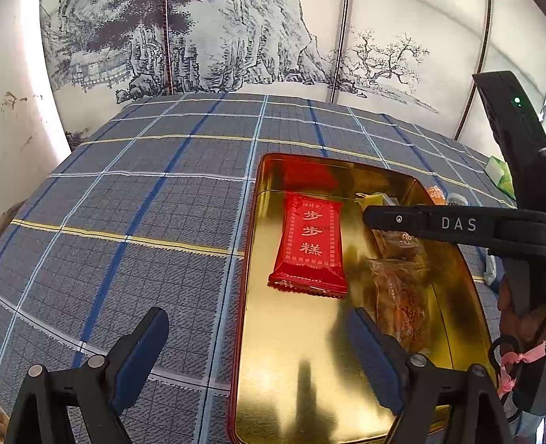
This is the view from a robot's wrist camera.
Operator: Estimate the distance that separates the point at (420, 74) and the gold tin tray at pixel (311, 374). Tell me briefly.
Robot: 846 millimetres
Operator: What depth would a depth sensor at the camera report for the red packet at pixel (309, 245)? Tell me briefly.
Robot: Its depth is about 198 millimetres.
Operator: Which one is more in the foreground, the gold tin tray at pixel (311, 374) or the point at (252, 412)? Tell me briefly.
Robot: Going with the point at (252, 412).
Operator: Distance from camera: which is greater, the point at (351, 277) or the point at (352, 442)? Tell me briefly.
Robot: It's the point at (351, 277).
